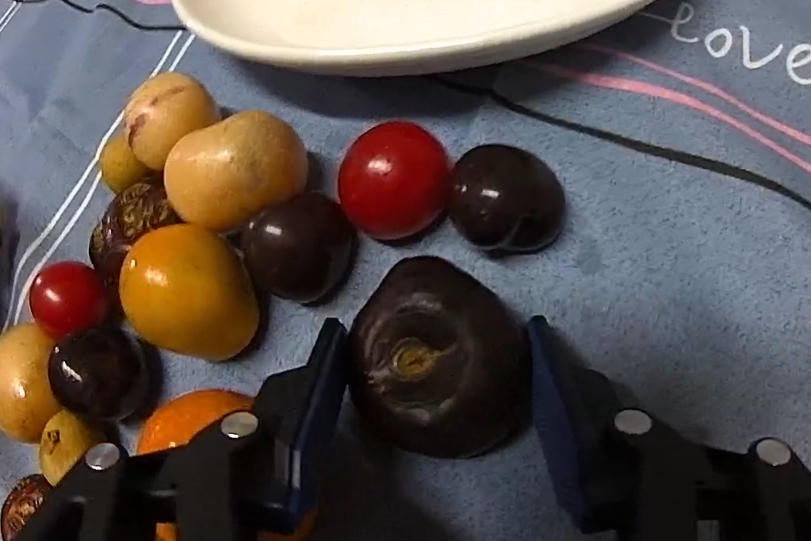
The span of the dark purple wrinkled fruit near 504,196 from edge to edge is 0.030 m.
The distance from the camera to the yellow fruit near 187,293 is 0.113 m.
